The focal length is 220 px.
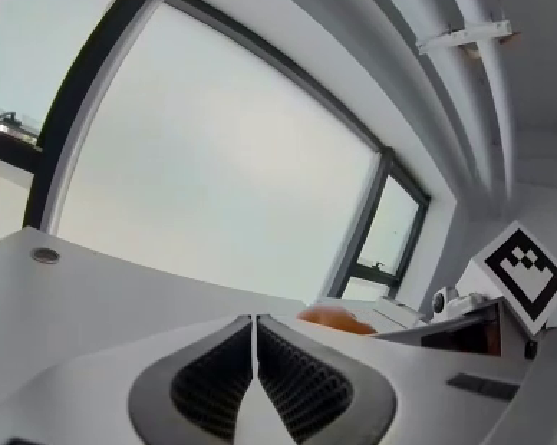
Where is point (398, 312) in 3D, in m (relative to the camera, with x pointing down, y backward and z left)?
(0.474, -1.048, -0.634)

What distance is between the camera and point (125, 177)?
716mm

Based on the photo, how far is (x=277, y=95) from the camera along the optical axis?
0.968 m

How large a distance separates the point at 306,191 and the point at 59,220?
3.841ft

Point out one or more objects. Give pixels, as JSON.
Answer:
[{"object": "potato", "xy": [338, 319]}]

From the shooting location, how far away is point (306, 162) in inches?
44.91

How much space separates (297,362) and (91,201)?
951 millimetres

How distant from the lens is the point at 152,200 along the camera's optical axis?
0.793 metres

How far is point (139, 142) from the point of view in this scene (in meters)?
0.714

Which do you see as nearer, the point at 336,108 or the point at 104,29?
the point at 104,29

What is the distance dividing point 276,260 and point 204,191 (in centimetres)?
54.2

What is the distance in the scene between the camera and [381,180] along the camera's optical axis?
1384 mm

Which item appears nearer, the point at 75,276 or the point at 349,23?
the point at 75,276

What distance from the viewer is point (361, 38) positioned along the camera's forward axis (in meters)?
0.745

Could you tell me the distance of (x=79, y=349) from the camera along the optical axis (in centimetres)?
19.2

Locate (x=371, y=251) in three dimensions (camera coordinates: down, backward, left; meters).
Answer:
(0.227, -1.602, -0.704)

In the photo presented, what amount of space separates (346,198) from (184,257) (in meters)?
1.017

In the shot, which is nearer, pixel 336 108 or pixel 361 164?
pixel 336 108
